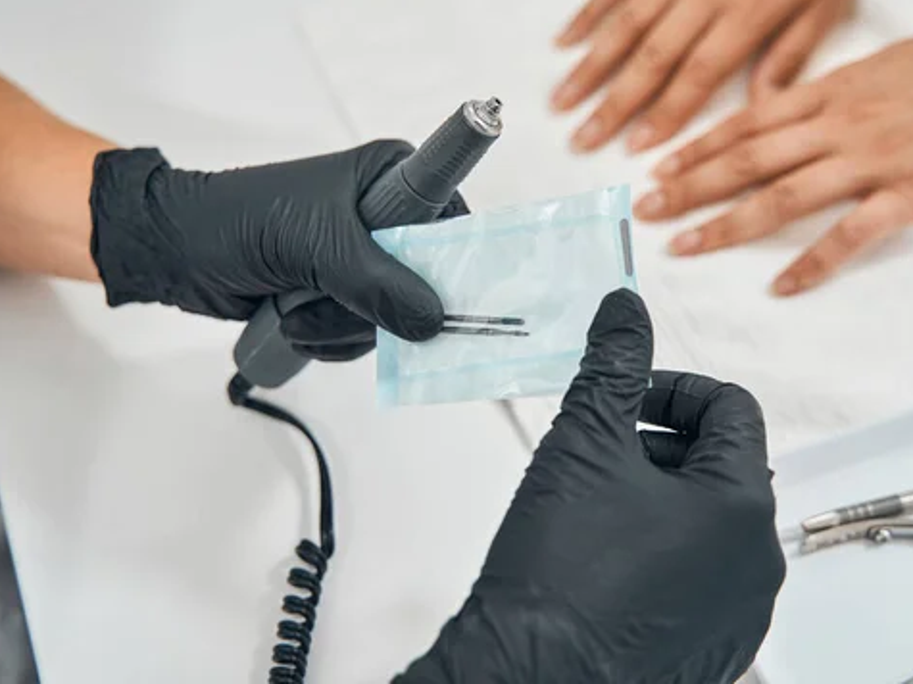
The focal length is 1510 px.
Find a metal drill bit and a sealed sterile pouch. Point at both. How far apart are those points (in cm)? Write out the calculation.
Metal drill bit: pixel (483, 331), depth ≈ 56.4 cm
Sealed sterile pouch: pixel (508, 296), depth ≈ 56.0 cm
Gap in the image plane ≈ 1.6 cm
Depth gap = 56.4 - 56.0 = 0.4 cm
Total distance = √(gap in the image plane² + depth gap²) = √(1.6² + 0.4²) = 1.6 cm
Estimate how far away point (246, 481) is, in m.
0.652
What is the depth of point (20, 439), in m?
0.657
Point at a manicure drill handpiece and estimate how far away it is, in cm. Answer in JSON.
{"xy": [381, 210], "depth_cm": 59.1}
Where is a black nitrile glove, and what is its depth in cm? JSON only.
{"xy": [260, 244], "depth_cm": 62.2}
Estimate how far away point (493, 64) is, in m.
0.820
